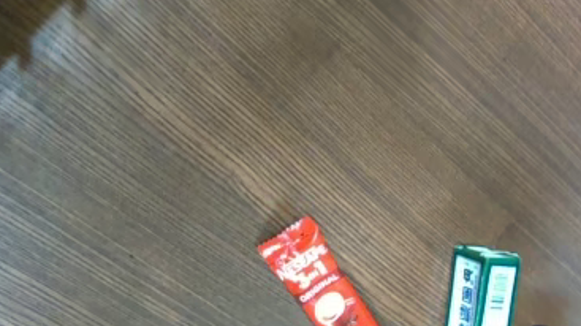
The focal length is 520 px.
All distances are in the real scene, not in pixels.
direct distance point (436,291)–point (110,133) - 22 centimeters
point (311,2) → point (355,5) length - 3 centimeters
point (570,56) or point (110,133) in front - point (110,133)
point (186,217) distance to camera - 27 centimeters
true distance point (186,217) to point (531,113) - 24 centimeters
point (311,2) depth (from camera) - 29 centimeters
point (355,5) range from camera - 30 centimeters
